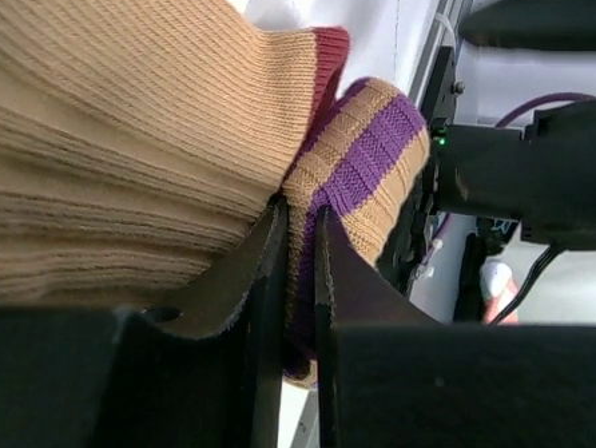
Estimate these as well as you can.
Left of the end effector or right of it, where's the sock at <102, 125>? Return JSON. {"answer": "left"}
